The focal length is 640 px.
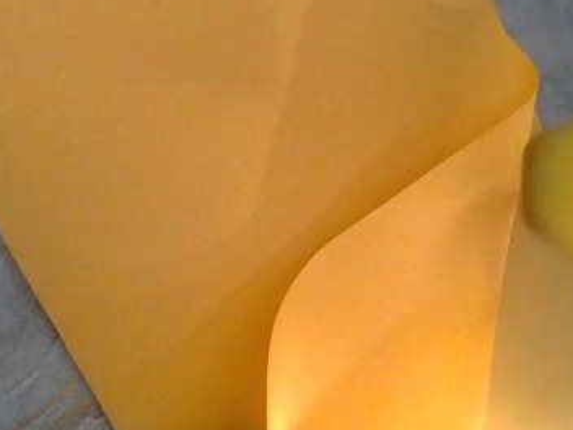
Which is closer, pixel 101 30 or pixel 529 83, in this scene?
pixel 101 30

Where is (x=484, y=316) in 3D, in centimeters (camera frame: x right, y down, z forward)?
(3.6, 1.9, 11.7)

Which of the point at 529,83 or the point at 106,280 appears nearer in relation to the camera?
the point at 106,280

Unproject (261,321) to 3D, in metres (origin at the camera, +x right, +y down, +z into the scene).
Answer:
(-0.004, 0.016, 0.095)

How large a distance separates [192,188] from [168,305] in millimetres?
17

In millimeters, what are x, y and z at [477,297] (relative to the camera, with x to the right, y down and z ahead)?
(34, 15, 116)

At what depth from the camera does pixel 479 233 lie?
0.117 m

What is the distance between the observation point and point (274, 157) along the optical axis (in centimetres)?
9.8

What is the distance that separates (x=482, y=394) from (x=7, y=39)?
9.7cm

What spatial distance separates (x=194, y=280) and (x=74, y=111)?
28 millimetres

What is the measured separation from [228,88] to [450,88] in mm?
44

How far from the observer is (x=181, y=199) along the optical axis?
0.090 m

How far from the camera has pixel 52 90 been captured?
8.2 cm

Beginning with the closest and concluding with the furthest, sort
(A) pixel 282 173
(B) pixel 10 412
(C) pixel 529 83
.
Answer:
(B) pixel 10 412
(A) pixel 282 173
(C) pixel 529 83

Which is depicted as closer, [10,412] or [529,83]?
[10,412]

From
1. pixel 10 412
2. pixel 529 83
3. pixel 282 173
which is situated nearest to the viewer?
pixel 10 412

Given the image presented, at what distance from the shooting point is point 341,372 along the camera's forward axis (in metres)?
0.101

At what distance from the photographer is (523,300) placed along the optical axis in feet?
0.404

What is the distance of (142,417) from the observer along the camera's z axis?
85 millimetres

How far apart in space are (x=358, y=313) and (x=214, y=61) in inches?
1.78

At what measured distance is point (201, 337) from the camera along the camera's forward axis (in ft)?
0.296

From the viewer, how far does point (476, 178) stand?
117 millimetres
